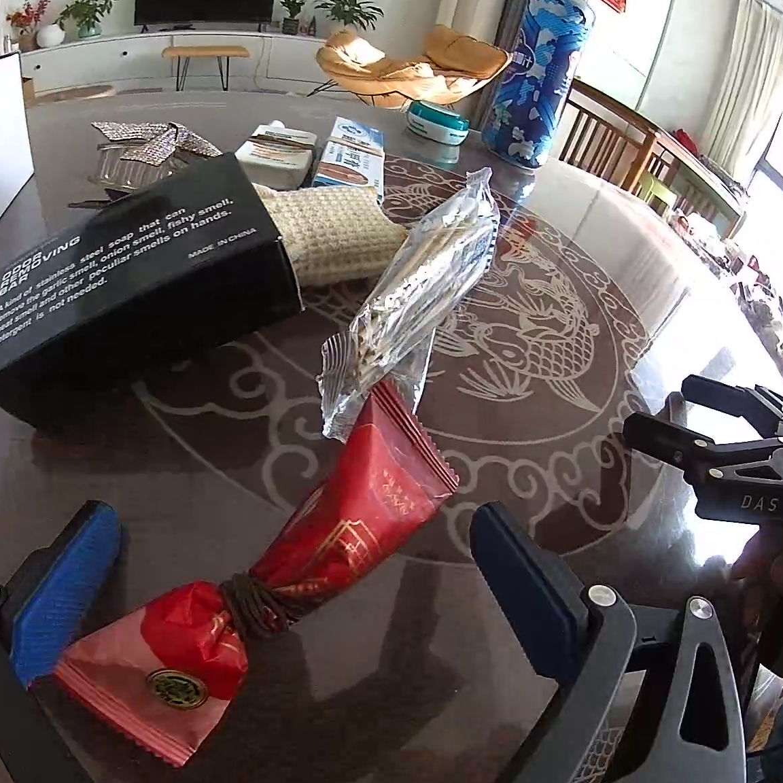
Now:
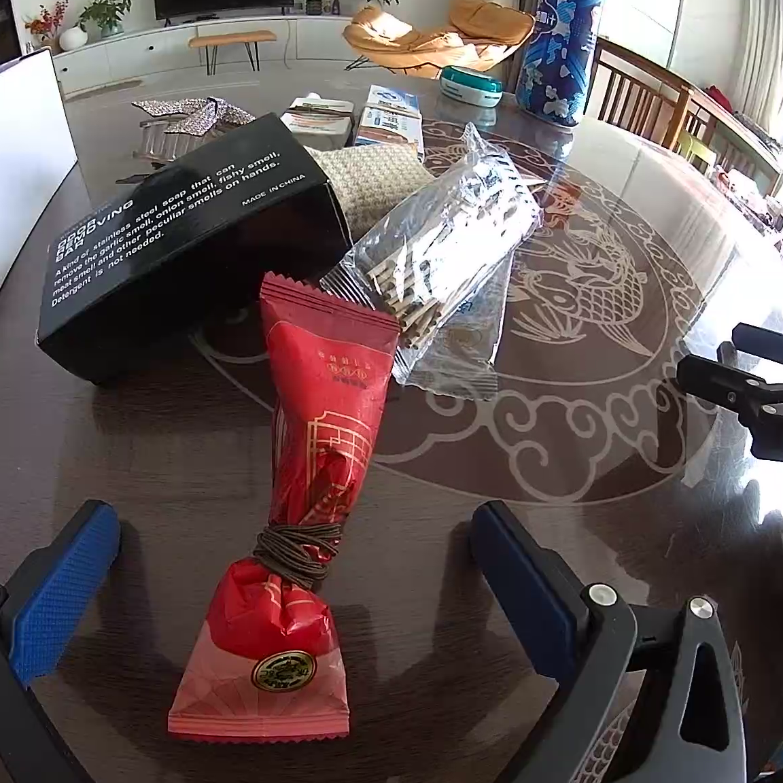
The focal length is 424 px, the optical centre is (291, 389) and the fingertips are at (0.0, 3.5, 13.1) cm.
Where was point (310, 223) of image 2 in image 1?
[258, 280]
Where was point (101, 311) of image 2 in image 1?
[41, 358]
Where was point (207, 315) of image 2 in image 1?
[150, 365]
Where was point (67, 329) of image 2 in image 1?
[6, 373]
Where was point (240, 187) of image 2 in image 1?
[189, 237]
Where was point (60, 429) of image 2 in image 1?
out of view
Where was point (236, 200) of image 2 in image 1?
[183, 251]
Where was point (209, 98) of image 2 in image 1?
[170, 124]
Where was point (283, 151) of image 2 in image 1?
[237, 199]
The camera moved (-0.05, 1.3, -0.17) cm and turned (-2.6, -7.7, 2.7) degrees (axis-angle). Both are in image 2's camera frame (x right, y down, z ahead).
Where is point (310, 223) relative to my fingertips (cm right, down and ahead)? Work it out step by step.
In image 1: (258, 280)
Lens distortion: too large to triangulate
Estimated depth ≈ 11.7 cm
Right of the camera ≈ 0.6 cm
Down from the camera ≈ -4.8 cm
Offset = (right, down, depth) - fingertips = (0.6, -4.8, 11.7) - (0.0, 3.5, 13.1) = (0.6, -8.3, -1.4) cm
Between the fingers? no
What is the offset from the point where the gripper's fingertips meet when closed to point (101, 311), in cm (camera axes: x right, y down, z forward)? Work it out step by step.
In image 1: (41, 358)
Lens distortion: too large to triangulate
Estimated depth ≈ 12.0 cm
Right of the camera ≈ -5.9 cm
Down from the camera ≈ -2.4 cm
Offset = (right, down, depth) - fingertips = (-5.9, -2.4, 12.0) - (0.0, 3.5, 13.1) = (-5.9, -5.9, -1.1) cm
Between the fingers? no
